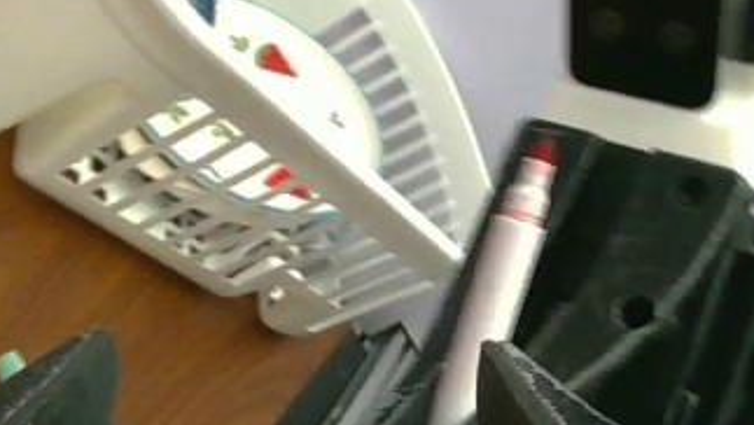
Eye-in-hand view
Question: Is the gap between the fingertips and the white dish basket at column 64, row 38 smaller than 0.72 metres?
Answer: Yes

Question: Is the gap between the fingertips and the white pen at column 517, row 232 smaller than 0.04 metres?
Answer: No

